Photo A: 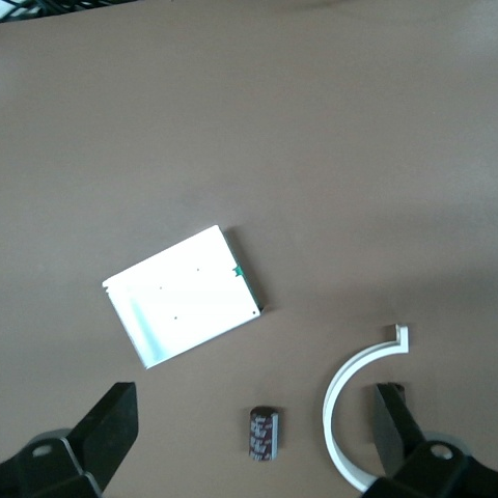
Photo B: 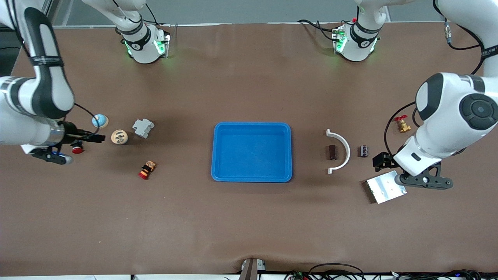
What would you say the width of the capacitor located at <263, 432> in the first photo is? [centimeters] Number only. 3.0
